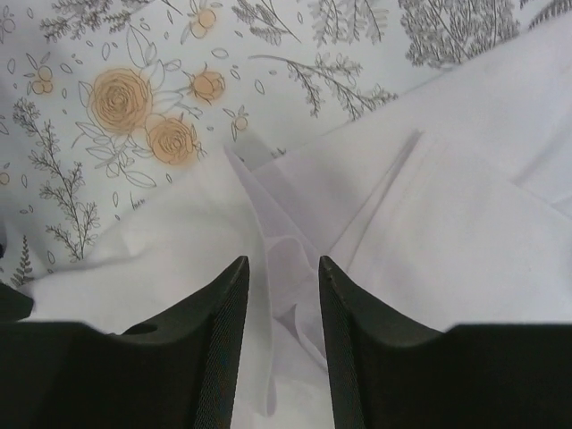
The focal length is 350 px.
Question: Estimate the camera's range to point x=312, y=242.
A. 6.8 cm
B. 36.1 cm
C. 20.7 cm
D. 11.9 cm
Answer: C. 20.7 cm

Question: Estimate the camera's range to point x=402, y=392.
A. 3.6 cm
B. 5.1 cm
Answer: B. 5.1 cm

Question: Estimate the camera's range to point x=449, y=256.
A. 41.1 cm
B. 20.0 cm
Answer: B. 20.0 cm

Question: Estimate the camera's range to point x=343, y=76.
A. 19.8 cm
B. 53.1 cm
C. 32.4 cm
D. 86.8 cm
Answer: A. 19.8 cm

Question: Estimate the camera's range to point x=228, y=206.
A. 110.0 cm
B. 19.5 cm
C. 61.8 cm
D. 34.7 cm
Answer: B. 19.5 cm

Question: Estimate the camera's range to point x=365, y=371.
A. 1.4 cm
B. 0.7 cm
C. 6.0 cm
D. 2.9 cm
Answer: C. 6.0 cm

